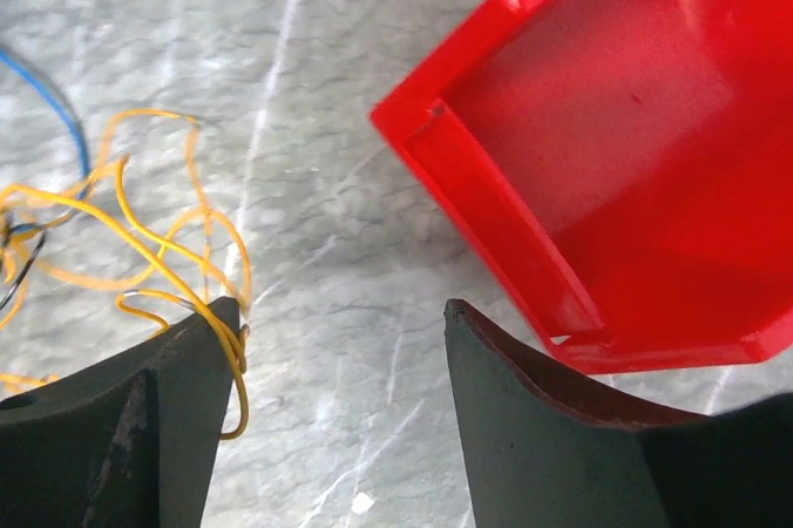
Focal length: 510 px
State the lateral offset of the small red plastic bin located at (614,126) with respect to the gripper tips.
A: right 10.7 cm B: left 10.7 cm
A
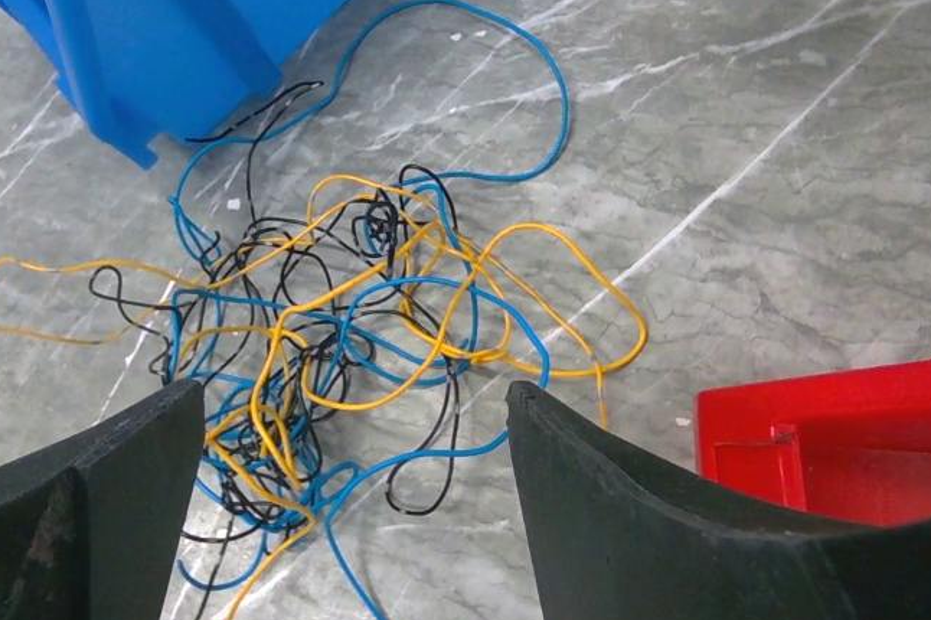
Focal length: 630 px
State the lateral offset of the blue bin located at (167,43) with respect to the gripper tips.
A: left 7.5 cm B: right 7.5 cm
A
